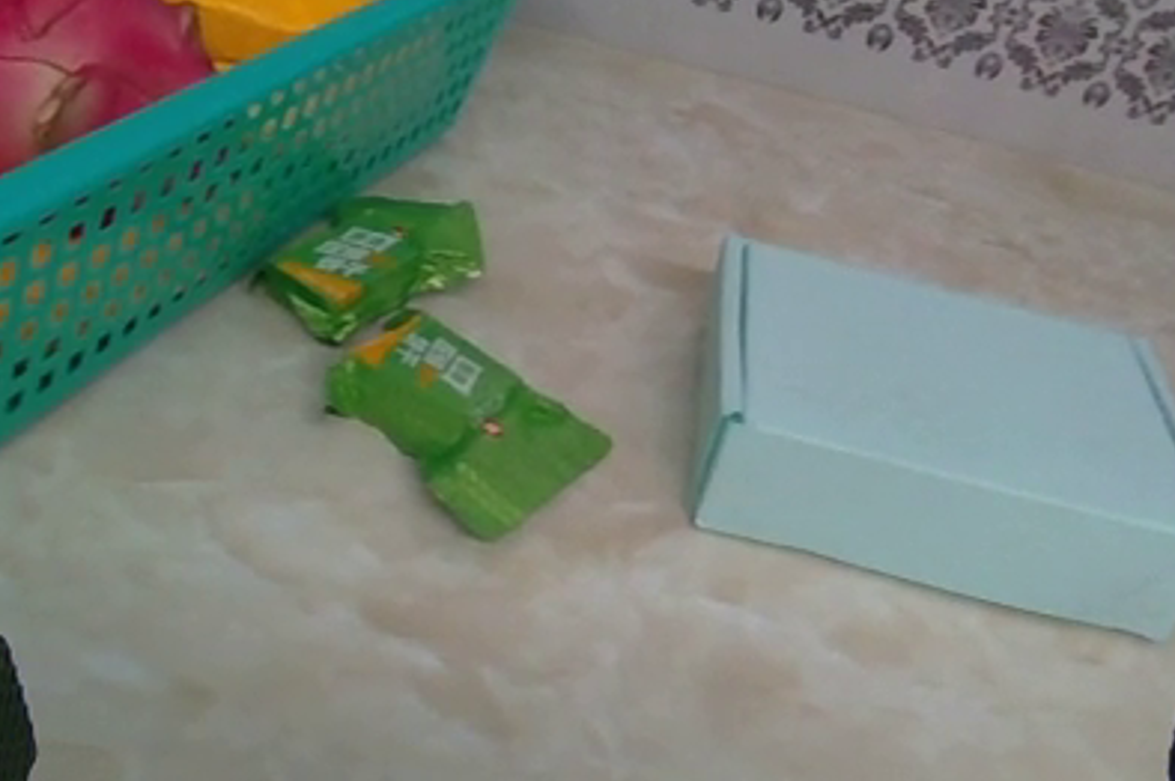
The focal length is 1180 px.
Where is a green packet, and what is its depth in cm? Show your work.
Position in the image: (496, 448)
Edges: (373, 339), (552, 496)
Apparent size = √((552 − 373)² + (496 − 339)²) = 238 px
True size ≈ 7.2 cm
Distance from the camera = focal length × true size / apparent size = 1180 × 7.2 / 238 = 35.7 cm
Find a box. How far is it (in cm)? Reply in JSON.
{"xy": [925, 433], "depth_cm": 34.3}
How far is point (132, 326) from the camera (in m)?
0.34
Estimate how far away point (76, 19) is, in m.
0.33
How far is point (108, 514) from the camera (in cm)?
30.6
